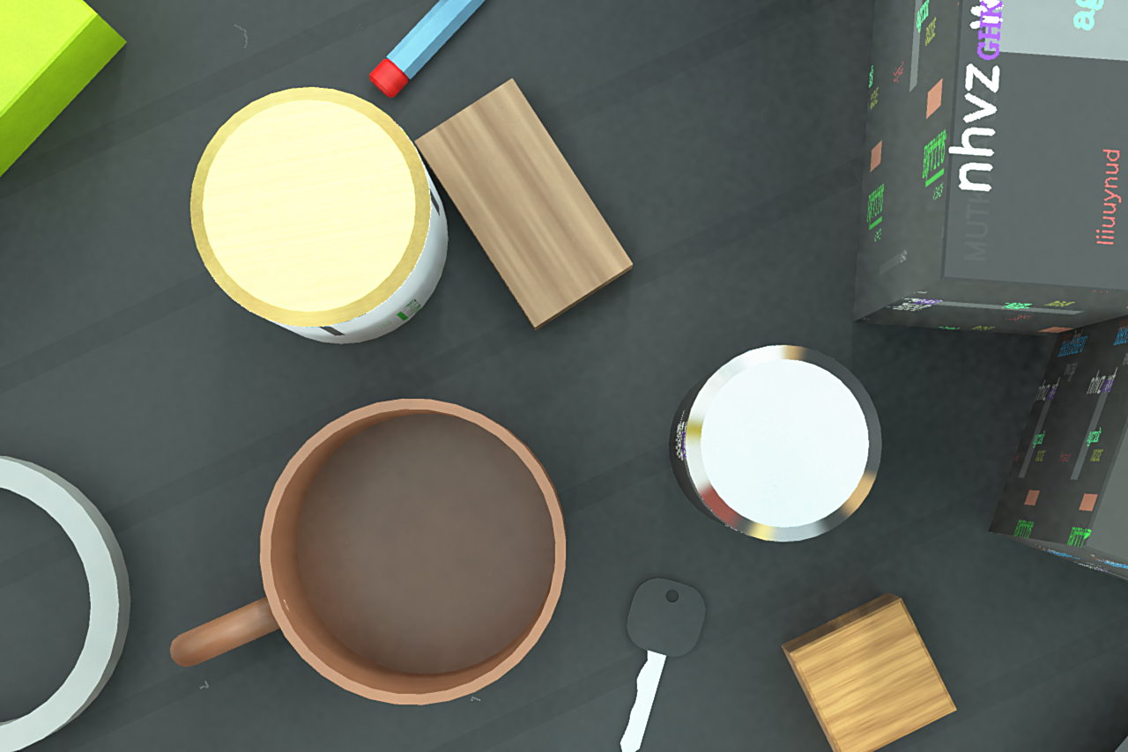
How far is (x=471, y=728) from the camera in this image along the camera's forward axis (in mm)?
913

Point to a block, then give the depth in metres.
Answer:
[523, 203], 0.897 metres

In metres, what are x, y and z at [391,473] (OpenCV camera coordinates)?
(-0.054, 0.030, 0.912)

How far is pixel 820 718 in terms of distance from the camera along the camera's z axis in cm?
89.3

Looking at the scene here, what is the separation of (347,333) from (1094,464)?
22.1 cm

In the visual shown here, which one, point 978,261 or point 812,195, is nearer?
point 978,261

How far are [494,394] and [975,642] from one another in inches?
6.67

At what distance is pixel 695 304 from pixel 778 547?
8.1 centimetres

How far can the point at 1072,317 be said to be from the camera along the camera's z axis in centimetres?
81.1

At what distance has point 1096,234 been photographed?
70.0 cm

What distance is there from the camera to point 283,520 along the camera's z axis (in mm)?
860

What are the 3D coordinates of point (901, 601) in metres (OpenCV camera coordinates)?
(0.102, 0.068, 0.877)

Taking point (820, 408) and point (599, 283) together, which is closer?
point (820, 408)

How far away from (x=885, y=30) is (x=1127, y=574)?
179mm

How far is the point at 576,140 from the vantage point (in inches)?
36.17

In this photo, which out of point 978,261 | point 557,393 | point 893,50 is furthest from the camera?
point 557,393

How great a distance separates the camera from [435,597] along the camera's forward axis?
911 mm

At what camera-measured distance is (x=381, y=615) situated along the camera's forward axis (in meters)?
0.910
